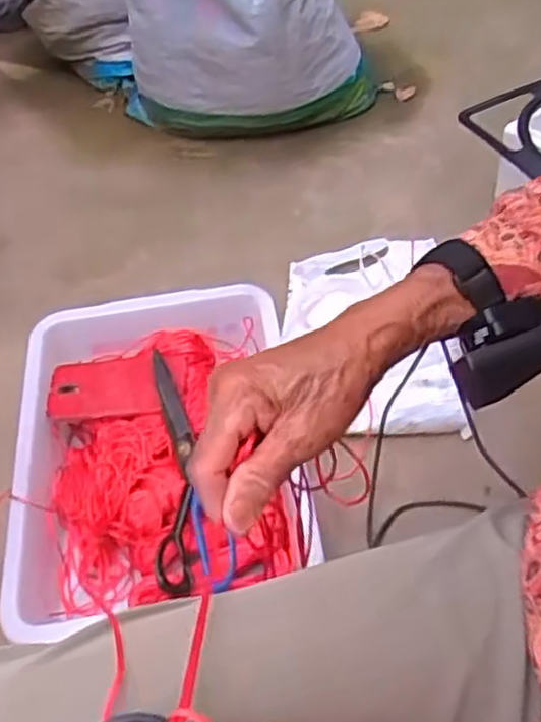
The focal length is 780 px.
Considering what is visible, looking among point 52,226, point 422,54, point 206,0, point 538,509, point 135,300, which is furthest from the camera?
point 422,54

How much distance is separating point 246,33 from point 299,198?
0.281m

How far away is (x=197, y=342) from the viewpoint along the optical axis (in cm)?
98.3

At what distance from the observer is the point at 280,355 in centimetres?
42.3

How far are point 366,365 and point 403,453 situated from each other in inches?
20.61

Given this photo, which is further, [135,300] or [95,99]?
[95,99]

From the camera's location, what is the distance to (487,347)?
42.0 centimetres

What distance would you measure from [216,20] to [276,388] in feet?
3.049

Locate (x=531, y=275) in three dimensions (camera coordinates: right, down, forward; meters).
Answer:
(0.146, -0.048, 0.431)

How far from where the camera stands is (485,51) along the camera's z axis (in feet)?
4.972

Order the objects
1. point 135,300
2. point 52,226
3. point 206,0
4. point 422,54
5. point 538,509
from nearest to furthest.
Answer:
point 538,509
point 135,300
point 206,0
point 52,226
point 422,54

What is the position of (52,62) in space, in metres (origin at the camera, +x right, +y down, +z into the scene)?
(-0.471, -0.643, 1.634)

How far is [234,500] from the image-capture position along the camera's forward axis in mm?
412

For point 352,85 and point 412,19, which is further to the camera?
point 412,19

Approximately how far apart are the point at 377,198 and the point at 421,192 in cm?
7.2

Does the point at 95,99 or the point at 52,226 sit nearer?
the point at 52,226

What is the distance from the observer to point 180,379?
955 millimetres

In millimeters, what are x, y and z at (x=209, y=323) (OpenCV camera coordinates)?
(-79, -49, 1023)

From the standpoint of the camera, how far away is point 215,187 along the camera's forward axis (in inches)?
52.03

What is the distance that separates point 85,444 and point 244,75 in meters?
0.653

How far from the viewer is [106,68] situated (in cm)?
154.0

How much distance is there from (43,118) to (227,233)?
514 millimetres

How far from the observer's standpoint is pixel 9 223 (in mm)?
1249
